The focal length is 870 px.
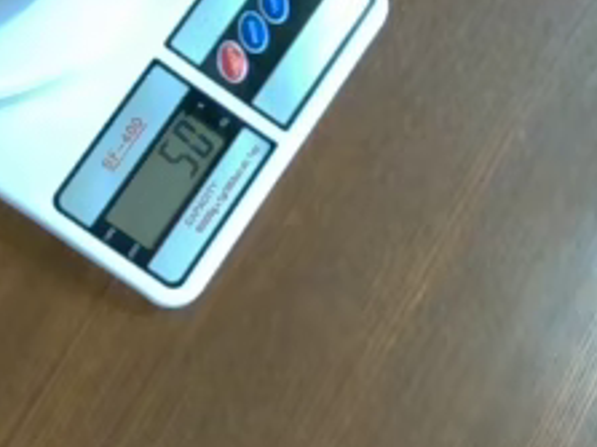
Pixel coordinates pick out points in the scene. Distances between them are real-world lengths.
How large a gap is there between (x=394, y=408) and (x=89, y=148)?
0.15 metres

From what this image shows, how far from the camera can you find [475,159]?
358 millimetres

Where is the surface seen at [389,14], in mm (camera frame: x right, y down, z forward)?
(35, -83, 369)

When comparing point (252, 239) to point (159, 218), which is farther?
point (252, 239)

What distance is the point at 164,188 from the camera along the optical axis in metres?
0.32

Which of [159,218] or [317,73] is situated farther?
[317,73]

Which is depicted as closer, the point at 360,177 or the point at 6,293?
the point at 6,293

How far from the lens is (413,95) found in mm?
361

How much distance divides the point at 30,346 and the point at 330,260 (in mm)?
118

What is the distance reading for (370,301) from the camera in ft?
1.10

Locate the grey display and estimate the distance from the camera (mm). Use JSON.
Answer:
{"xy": [180, 167], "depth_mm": 320}

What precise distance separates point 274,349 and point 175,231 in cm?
5.8

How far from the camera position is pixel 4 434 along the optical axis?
0.984 ft

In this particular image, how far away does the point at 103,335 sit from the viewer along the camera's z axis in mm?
315

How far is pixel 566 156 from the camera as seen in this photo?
1.194 ft

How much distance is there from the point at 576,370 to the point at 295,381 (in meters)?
0.11

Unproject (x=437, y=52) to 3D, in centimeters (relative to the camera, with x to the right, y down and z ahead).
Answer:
(5.4, -6.8, 36.8)

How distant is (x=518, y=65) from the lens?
372 mm
